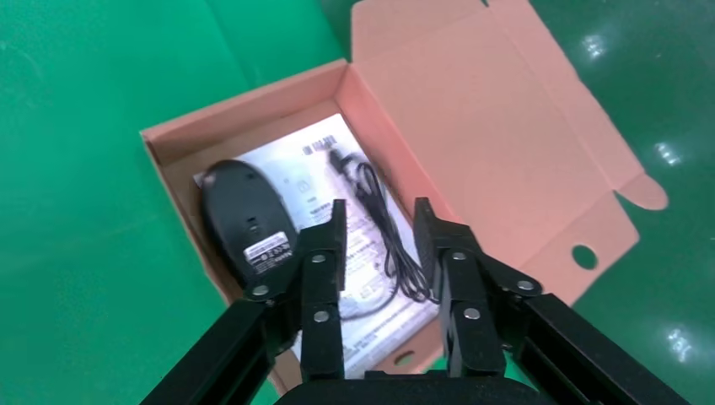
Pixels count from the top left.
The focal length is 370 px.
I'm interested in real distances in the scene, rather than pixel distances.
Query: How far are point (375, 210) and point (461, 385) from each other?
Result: 25.8 centimeters.
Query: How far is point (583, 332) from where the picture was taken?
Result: 7.8 centimeters.
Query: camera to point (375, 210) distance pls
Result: 31.8 centimeters.
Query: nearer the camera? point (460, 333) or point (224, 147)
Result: Point (460, 333).
